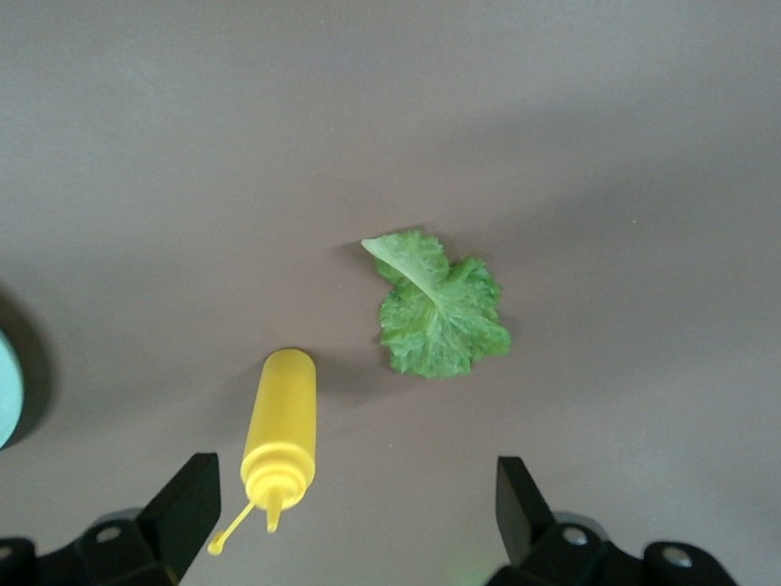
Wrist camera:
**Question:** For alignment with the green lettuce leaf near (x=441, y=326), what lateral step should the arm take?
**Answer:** right by 0.055 m

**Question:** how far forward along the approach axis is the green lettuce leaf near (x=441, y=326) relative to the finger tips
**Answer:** 0.256 m

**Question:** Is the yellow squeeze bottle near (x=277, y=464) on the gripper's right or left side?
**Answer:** left

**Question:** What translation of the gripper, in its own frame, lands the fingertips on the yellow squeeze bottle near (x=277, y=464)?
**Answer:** left by 0.061 m; down by 0.061 m; forward by 0.125 m

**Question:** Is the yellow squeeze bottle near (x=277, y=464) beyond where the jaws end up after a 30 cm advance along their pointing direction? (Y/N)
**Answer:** N

